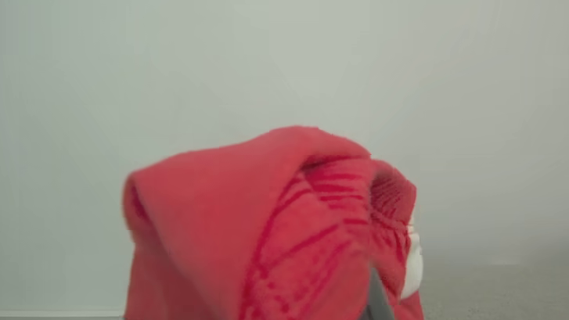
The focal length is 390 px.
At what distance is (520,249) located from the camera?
70.6 cm

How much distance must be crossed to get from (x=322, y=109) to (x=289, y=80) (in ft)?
0.225

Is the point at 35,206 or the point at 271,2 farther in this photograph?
the point at 35,206

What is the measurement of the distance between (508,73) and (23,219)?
0.821 meters

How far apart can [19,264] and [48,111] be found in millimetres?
286

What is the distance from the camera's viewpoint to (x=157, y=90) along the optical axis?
1.930 ft

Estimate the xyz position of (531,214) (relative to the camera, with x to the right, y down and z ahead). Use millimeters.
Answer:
(465, 103, 678)

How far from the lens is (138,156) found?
62.1cm

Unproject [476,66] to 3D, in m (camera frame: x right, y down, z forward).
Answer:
(0.302, -0.148, 0.582)

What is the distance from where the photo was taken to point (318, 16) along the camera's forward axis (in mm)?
555

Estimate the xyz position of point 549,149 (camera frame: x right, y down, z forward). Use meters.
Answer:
(0.464, -0.018, 0.631)

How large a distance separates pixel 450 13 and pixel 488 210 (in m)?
0.360

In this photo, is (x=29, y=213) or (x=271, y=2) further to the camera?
(x=29, y=213)

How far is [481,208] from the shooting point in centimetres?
67.3

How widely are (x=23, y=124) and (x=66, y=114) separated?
6.7cm

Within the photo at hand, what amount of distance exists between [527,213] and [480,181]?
0.127m

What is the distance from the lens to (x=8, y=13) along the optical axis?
21.49 inches

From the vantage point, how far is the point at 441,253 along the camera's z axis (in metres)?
0.707

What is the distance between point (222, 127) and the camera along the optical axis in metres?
0.611

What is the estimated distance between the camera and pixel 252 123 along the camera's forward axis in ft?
1.998
